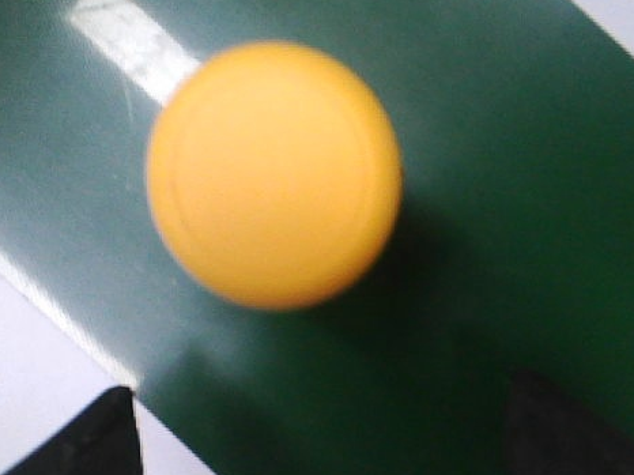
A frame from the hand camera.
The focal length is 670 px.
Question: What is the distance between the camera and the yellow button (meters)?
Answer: Roughly 0.084 m.

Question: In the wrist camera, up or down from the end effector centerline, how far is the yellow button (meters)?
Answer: 0.050 m up.

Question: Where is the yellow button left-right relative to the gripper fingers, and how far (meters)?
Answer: 0.008 m left.

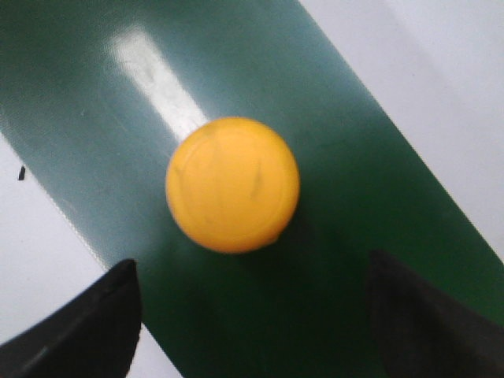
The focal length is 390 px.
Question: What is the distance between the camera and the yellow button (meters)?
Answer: Roughly 0.113 m.

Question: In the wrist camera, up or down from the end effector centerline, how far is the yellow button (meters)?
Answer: 0.033 m up.

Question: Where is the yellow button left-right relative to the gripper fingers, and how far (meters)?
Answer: 0.008 m left.

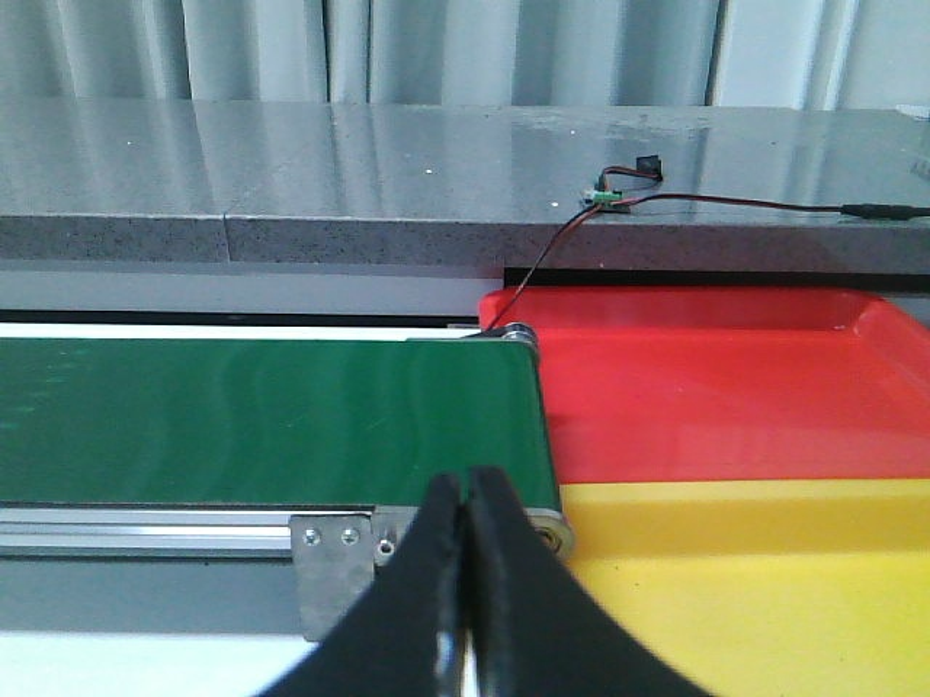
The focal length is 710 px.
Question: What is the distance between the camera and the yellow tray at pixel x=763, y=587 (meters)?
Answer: Roughly 0.341 m.

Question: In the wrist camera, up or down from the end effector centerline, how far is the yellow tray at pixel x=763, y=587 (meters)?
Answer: 0.162 m down.

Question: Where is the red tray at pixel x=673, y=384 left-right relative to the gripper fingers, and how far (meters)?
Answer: 0.147 m right.

